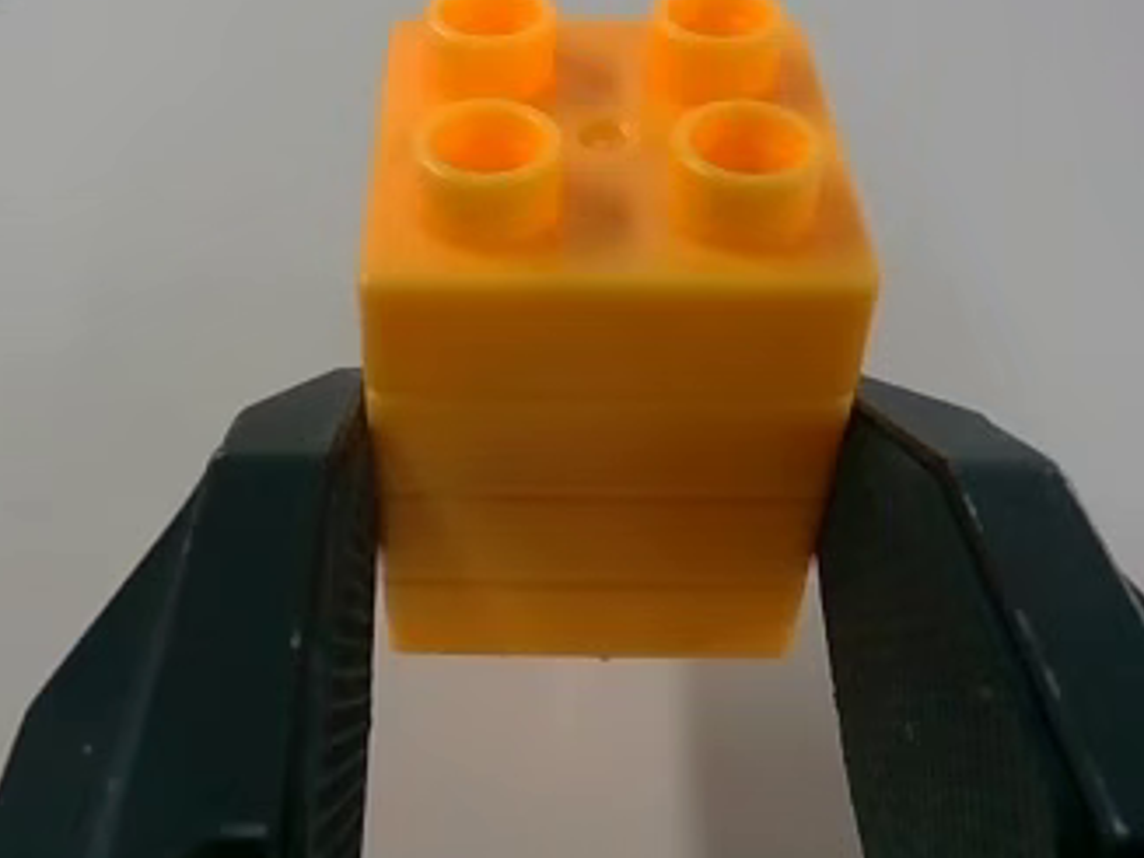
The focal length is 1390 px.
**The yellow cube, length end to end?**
About 4.7 cm

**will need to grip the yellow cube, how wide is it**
About 3.1 cm

